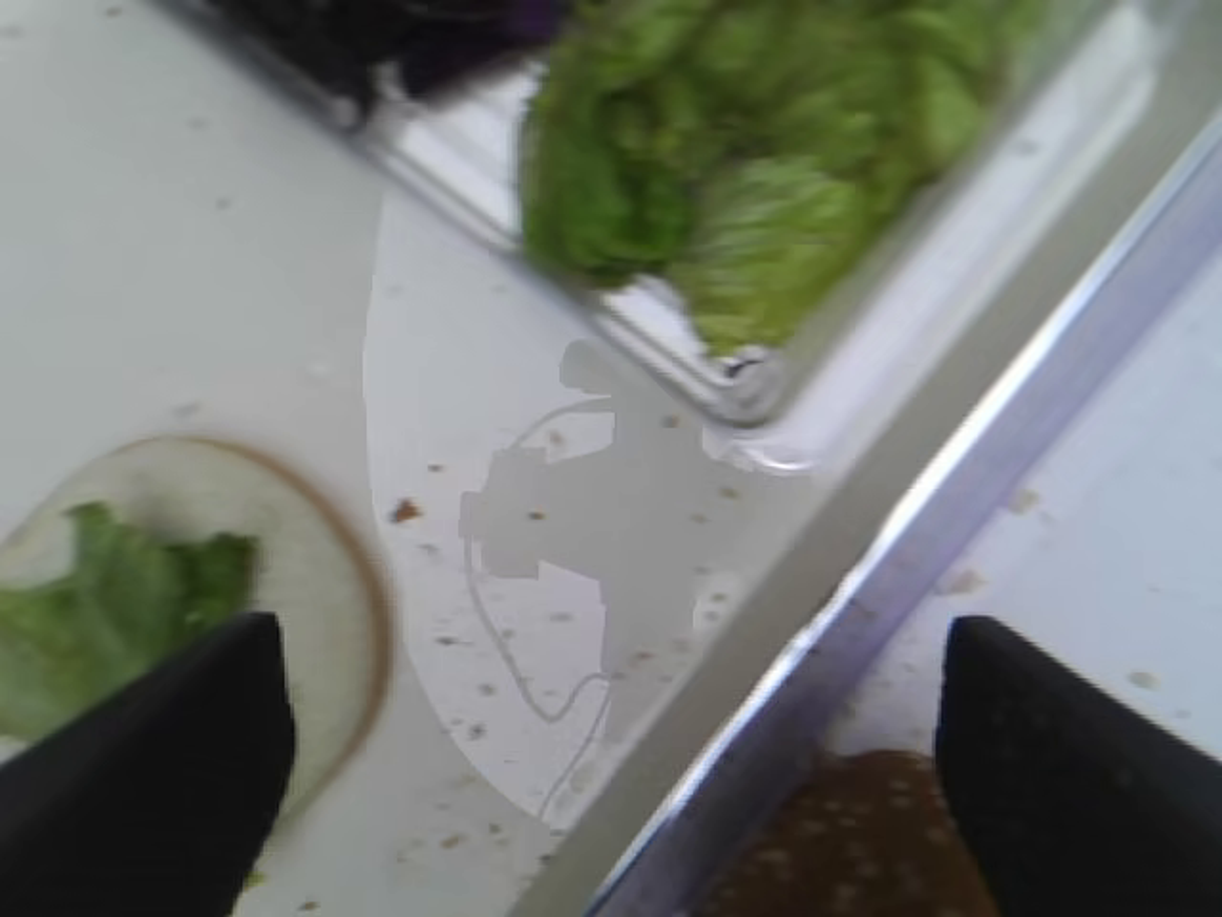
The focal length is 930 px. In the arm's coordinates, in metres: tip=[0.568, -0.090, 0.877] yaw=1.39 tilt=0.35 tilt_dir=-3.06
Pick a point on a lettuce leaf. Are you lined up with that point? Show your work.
Lettuce leaf: pixel (86, 631)
Going straight down, the gripper lands at: (651, 549)
Offset right in the image ≈ -0.119 m
Offset up in the image ≈ -0.015 m
Image right, in the arm's axes = (cos(yaw), sin(yaw)) = (cos(1.39), sin(1.39)) = (0.180, 0.984)
Image up, in the arm's axes = (-sin(yaw), cos(yaw)) = (-0.984, 0.180)
Move = offset right × image right + offset up × image up = -0.119 × (0.180, 0.984) + (-0.015) × (-0.984, 0.180) = (-0.007, -0.120) m
New position = tip + move = (0.568, -0.090) + (-0.007, -0.120) = (0.561, -0.210) m
Distance to move = √((-0.007)² + (-0.120)²) = 0.120 m
Lined up (within 0.02 m)? 0.120 ≥ 0.02, so no
